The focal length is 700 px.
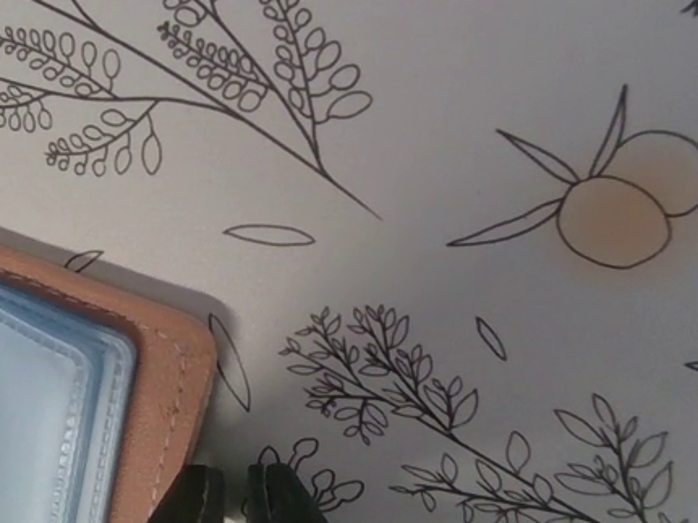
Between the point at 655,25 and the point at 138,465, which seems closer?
the point at 655,25

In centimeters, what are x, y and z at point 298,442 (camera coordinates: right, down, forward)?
(-0.7, 2.4, 9.2)

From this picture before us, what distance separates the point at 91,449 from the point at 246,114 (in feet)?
0.165

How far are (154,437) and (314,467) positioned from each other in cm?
2.2

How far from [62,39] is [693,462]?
8.7 centimetres

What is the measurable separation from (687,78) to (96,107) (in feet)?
0.207

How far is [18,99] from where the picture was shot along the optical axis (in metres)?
0.083

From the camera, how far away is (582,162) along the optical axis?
0.246 ft

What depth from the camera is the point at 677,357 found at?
8.0cm

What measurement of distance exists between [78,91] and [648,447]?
0.078 metres

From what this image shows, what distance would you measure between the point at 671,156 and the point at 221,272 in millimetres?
50

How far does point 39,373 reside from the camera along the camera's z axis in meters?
0.088

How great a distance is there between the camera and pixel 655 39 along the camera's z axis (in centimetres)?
7.0

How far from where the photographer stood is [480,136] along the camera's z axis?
76 millimetres

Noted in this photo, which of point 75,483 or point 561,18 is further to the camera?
point 75,483

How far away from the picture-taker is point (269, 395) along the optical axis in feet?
0.296

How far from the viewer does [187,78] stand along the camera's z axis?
78 mm

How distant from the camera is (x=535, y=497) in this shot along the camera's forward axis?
0.088 metres

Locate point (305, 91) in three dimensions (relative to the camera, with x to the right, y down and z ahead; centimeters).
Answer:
(-0.5, -1.9, 7.7)

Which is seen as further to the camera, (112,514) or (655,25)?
(112,514)

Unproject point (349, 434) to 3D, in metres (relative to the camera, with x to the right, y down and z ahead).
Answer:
(0.000, 0.022, 0.090)
